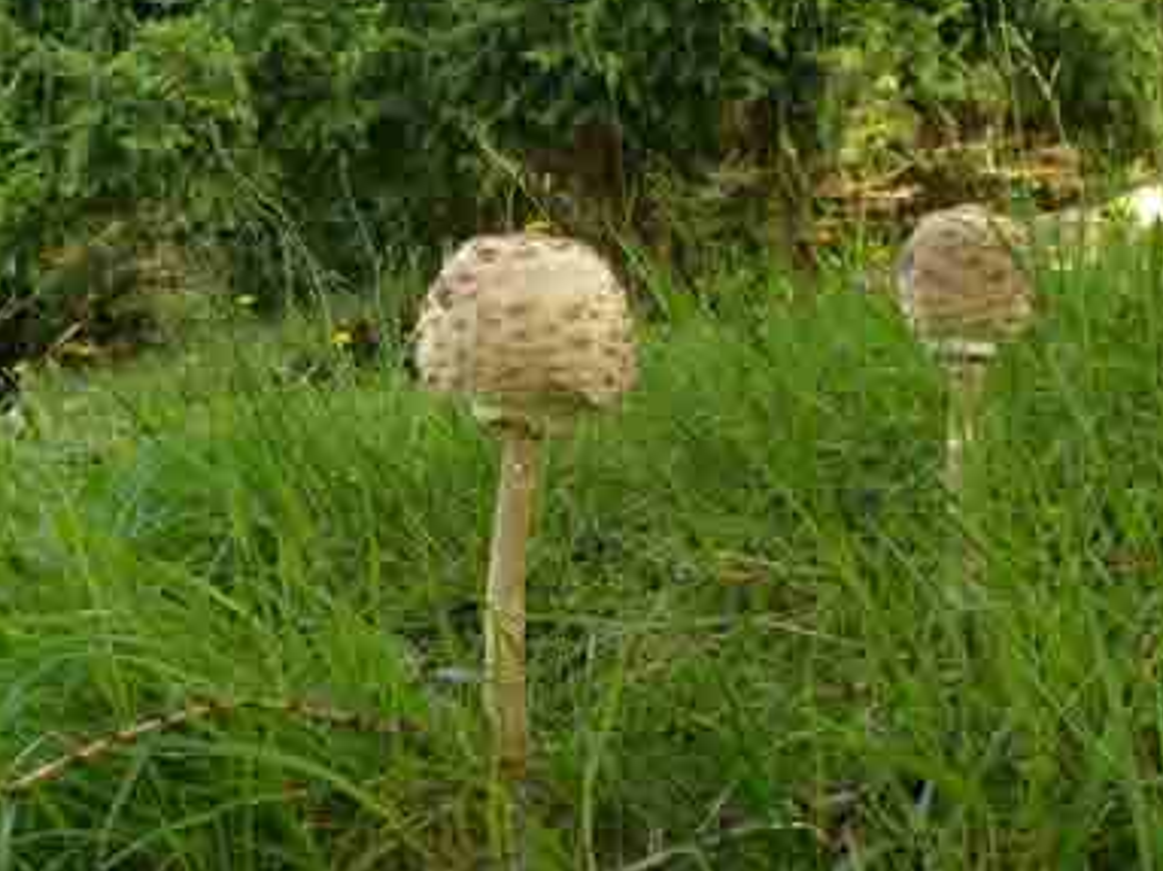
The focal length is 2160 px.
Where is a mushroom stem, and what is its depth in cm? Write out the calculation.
Position in the image: (511, 602)
Opposite edges: (505, 784), (517, 420)
Size in pixels = √((517 − 505)² + (784 − 420)²) = 364 px
Real size ≈ 12.6 cm
Depth = focal length × real size / size in pixels = 2160 × 12.6 / 364 = 74.8 cm
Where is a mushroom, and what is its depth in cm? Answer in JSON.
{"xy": [526, 393], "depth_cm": 73.5}
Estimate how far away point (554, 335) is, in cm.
73.0
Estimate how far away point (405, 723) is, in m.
0.76
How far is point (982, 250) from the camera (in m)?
0.86
